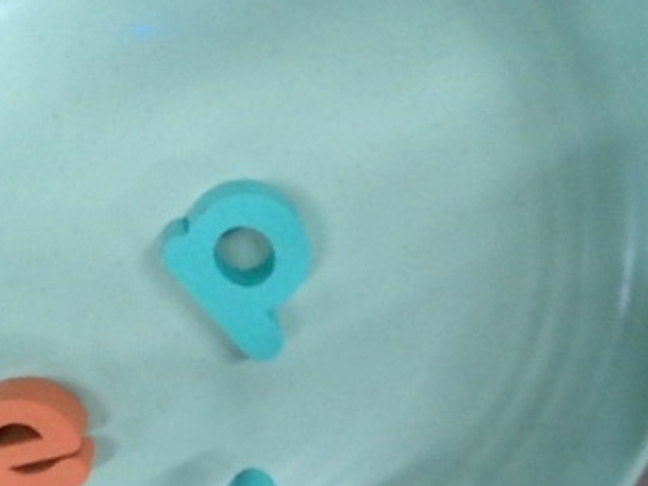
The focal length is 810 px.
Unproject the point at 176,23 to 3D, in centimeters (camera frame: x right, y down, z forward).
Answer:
(-2.5, -3.7, 13.9)

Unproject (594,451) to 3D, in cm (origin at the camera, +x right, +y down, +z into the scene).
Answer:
(5.6, 4.3, 16.8)

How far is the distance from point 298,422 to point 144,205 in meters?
0.057

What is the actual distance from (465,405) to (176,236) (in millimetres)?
73

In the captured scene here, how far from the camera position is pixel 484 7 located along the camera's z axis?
14.5 cm

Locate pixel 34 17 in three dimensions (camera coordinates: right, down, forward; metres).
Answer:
(-0.049, -0.038, 0.135)

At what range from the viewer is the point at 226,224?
14.6 centimetres

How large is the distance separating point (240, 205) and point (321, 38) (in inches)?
1.28

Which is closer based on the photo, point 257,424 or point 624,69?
point 624,69

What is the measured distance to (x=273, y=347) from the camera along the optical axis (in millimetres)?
157

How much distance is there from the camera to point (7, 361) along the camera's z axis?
0.155 metres

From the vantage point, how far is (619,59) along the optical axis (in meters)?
0.146

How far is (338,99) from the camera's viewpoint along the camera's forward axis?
14.7cm

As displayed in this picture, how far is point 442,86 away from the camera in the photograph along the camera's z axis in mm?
149

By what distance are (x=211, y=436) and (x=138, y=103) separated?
0.232 feet

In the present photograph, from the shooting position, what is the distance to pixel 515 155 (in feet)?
0.509

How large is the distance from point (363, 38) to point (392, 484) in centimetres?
9.6

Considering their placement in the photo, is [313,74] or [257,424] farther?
[257,424]

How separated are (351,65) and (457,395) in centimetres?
7.3

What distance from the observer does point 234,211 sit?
0.478 feet
